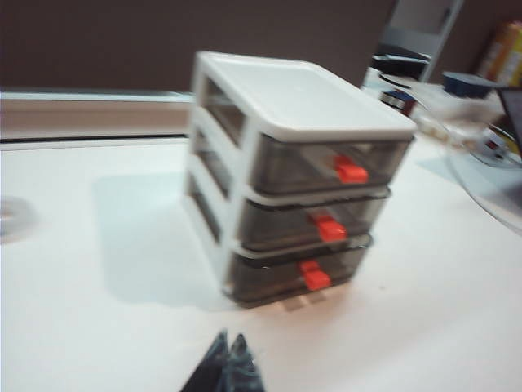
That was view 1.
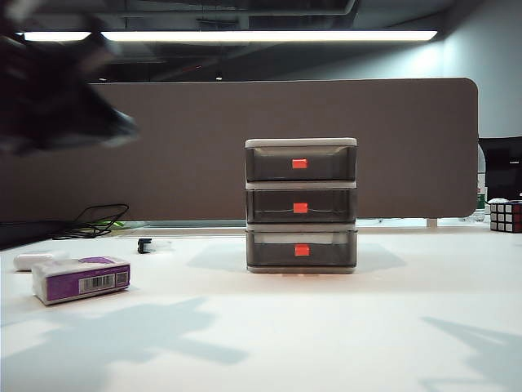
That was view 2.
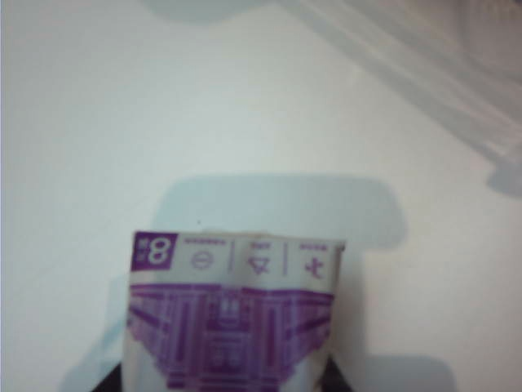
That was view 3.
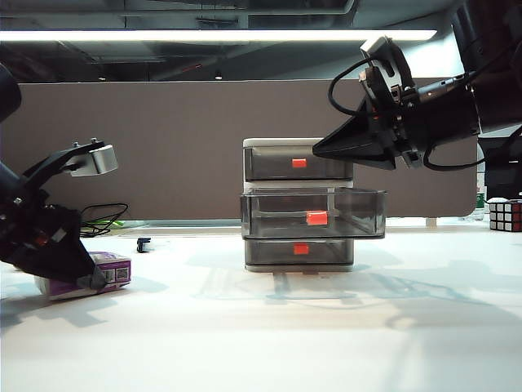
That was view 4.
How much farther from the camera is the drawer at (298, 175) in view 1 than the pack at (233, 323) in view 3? 17.3 cm
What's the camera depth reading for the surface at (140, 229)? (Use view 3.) 12.5 cm
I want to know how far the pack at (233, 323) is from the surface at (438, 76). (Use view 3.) 12.4 cm
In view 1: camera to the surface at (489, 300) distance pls 37.4 cm
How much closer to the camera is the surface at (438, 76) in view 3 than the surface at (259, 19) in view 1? 48.5 cm
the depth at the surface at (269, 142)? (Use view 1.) 23.4 cm
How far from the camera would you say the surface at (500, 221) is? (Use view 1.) 52.8 cm
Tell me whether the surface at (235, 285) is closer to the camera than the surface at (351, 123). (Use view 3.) yep
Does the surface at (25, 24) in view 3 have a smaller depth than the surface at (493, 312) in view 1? yep
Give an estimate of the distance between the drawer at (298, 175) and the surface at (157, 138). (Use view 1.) 34.3 cm
